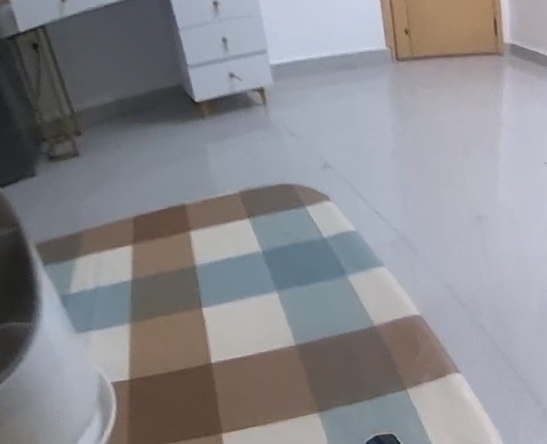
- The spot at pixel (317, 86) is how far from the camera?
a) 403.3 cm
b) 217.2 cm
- b) 217.2 cm
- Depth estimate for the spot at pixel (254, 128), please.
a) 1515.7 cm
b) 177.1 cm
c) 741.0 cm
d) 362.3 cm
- b) 177.1 cm
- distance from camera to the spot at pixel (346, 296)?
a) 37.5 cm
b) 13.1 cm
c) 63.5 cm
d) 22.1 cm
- a) 37.5 cm
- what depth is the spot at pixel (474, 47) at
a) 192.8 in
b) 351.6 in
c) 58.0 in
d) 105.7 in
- d) 105.7 in
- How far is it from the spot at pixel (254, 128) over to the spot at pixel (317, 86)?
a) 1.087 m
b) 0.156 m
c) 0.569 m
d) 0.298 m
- c) 0.569 m
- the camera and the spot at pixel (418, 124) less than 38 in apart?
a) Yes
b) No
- b) No
